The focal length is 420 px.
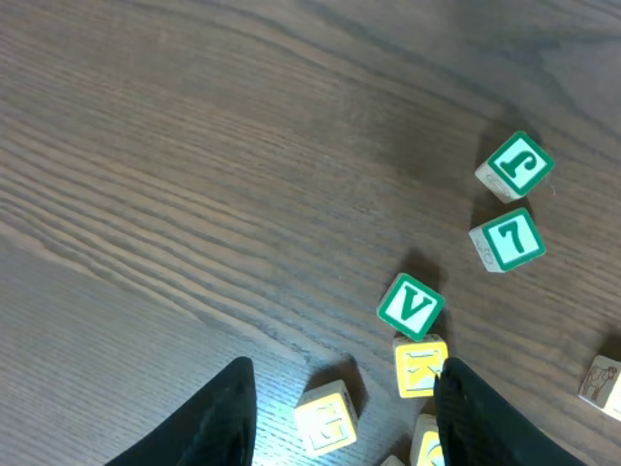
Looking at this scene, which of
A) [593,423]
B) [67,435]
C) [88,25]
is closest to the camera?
[593,423]

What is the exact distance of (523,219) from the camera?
0.24 m

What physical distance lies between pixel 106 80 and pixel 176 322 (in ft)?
0.60

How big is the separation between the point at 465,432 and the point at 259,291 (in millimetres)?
232

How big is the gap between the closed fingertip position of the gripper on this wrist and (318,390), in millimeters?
184

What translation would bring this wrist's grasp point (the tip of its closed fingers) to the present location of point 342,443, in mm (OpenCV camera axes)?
(12, 88, 147)

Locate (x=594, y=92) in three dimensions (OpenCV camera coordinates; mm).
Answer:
(192, -95, 268)

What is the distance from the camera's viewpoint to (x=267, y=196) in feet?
0.96

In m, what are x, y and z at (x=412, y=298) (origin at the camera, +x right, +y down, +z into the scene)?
(0.060, 0.038, 0.244)

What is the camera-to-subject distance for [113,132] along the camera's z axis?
312 millimetres

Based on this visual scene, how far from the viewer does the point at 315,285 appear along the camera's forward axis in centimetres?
28.3

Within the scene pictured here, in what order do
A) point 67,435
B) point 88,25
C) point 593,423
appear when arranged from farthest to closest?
point 88,25
point 67,435
point 593,423

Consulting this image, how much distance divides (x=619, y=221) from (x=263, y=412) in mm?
266

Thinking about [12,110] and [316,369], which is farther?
[12,110]

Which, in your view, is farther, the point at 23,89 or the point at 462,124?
the point at 23,89

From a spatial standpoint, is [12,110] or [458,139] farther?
[12,110]

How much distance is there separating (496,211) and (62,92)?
321 mm

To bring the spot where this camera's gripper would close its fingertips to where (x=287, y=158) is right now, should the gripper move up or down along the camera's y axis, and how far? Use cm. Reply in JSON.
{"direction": "up", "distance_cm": 8.5}

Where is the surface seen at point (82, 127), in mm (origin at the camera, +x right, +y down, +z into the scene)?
(-165, -76, 316)

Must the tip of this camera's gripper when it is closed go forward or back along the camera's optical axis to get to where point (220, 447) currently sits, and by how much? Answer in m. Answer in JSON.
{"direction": "back", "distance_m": 0.018}

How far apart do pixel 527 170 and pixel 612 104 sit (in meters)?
0.09

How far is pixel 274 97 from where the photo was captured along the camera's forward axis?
298 millimetres

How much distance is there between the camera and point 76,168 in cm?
31.3

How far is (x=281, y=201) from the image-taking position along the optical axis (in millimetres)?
291

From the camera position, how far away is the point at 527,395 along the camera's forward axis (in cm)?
25.8

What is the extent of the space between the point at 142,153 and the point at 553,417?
328 mm

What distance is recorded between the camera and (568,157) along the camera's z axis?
0.27 m
